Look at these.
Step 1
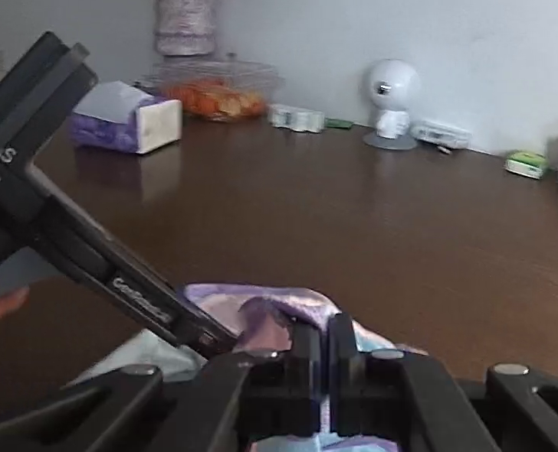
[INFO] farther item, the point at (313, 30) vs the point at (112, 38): The point at (112, 38).
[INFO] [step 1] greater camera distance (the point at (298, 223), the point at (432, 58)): The point at (432, 58).
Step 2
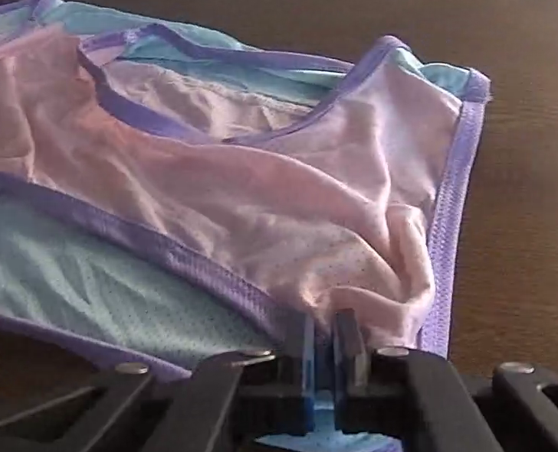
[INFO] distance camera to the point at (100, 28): 37 cm.
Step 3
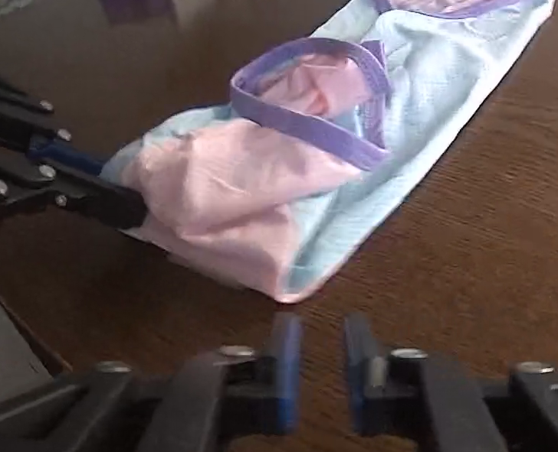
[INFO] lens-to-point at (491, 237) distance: 22 cm.
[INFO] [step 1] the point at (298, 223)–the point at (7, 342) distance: 31 cm.
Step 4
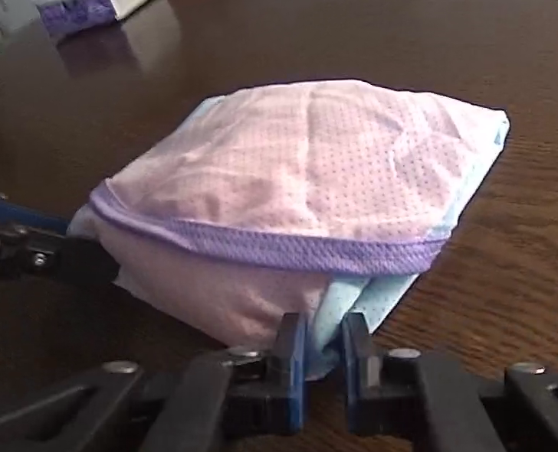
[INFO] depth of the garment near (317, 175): 17 cm.
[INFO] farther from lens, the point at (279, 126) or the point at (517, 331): The point at (279, 126).
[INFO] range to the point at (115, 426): 7 cm.
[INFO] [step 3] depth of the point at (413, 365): 10 cm.
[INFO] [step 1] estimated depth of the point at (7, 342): 38 cm.
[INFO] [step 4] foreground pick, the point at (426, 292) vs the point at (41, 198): The point at (426, 292).
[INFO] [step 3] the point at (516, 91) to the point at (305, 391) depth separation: 11 cm.
